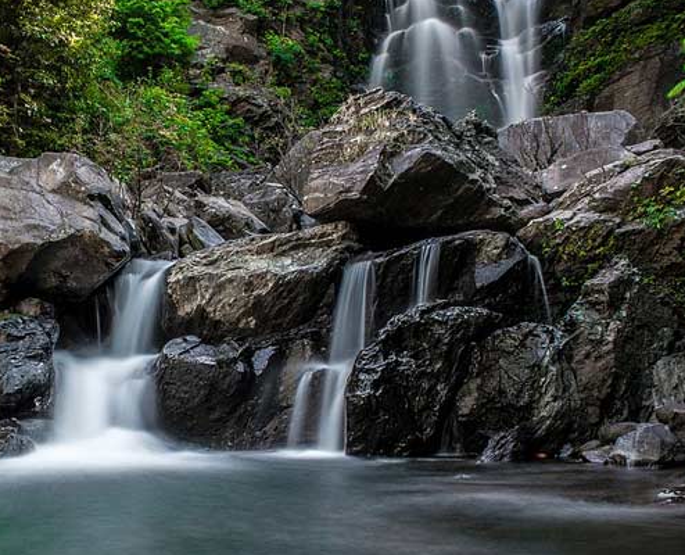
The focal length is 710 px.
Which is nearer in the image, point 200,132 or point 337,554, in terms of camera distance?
point 337,554

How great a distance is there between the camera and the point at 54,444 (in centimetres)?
899

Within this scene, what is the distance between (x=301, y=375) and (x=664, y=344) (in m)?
4.91

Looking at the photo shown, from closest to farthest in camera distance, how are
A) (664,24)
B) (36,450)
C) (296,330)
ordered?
(36,450) → (296,330) → (664,24)

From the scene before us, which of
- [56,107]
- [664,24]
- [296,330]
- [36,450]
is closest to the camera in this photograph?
[36,450]

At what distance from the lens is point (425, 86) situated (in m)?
25.4

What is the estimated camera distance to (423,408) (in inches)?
357

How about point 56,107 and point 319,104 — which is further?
point 319,104

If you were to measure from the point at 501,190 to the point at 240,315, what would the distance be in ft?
16.4

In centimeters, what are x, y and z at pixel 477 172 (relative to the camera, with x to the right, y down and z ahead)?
(217, -168, 1154)

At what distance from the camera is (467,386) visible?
30.0 feet

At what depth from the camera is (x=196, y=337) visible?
416 inches

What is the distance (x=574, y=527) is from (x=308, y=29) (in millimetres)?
27298

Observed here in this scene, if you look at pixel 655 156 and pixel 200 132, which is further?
pixel 200 132

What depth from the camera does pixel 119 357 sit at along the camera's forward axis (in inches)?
436

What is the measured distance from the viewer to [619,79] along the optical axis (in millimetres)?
19672

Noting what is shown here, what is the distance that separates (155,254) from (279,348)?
369cm

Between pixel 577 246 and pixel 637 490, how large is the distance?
4.83 meters

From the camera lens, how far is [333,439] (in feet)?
30.6

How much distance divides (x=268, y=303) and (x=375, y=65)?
19538 mm

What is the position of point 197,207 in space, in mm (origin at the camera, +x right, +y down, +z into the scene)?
(-3256, -1568, 15804)

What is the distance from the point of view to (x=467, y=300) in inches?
400

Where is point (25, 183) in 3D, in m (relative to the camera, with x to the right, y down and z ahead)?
(-4.89, -1.44, 10.76)
